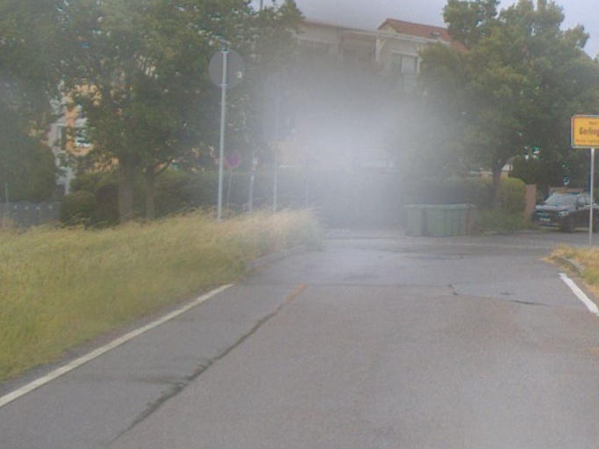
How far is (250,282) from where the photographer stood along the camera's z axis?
19764mm

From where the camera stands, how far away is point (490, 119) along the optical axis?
51.5 metres

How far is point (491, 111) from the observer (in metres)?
51.3

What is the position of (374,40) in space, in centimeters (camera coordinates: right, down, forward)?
(361, -849, 6870)

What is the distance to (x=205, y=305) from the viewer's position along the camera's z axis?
649 inches

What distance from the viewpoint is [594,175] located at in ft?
232

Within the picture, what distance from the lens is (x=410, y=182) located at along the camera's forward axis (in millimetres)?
55888

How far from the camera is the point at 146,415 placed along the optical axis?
9.11 m

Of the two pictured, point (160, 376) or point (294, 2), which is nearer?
point (160, 376)

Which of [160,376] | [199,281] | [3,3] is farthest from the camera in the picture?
[3,3]

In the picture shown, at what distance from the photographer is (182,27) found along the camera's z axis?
123 ft

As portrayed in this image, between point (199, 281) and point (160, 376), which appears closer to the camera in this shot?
point (160, 376)

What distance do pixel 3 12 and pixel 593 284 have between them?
23.0m

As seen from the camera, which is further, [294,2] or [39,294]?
[294,2]

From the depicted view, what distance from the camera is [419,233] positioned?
5035cm

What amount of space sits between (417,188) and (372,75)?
9078 millimetres

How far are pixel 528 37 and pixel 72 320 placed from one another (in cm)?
4235

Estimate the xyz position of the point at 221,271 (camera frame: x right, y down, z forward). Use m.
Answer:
(-1.03, 0.60, 19.58)

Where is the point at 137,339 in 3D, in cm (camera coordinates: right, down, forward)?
(-142, 98, 1318)

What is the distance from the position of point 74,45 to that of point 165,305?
23.6 m

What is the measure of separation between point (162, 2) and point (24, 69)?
7.81 meters

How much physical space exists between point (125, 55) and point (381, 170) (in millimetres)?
28959

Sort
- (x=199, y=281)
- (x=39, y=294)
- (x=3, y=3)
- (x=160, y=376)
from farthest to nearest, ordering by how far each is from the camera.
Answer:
(x=3, y=3) > (x=199, y=281) > (x=39, y=294) > (x=160, y=376)
